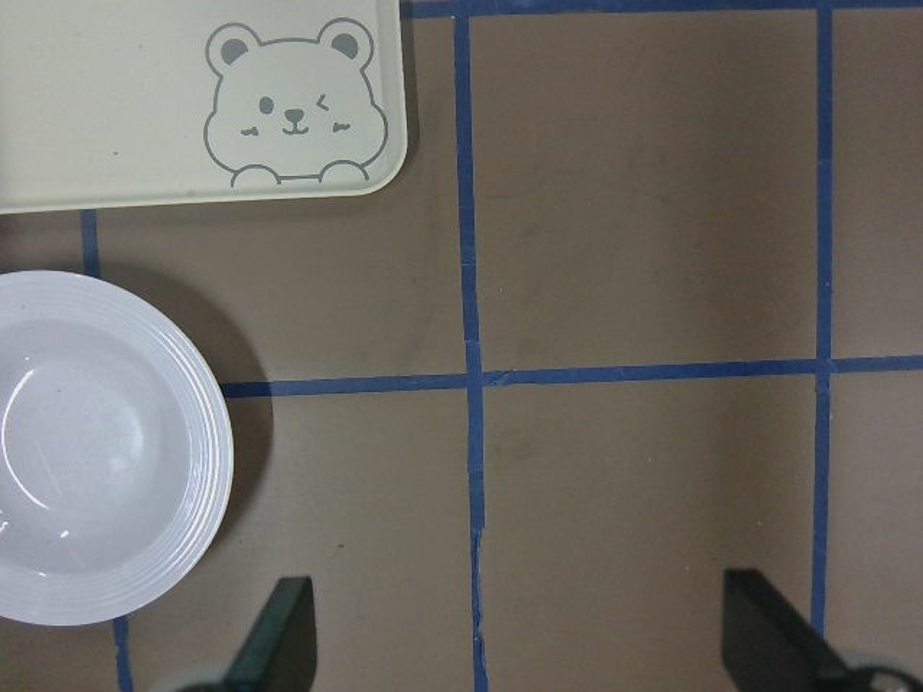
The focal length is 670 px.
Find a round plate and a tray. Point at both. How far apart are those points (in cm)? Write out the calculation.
Round plate: pixel (117, 447), depth: about 44.6 cm
Tray: pixel (139, 101), depth: about 42.5 cm
Difference in the image plane: about 22.5 cm
Depth difference = 44.6 - 42.5 = 2.1 cm
Total distance = sqrt(difference in the image plane^2 + depth difference^2) = sqrt(22.5^2 + 2.1^2) = 22.6 cm
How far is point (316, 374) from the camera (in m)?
0.451
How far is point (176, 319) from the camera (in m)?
0.445
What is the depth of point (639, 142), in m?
0.442
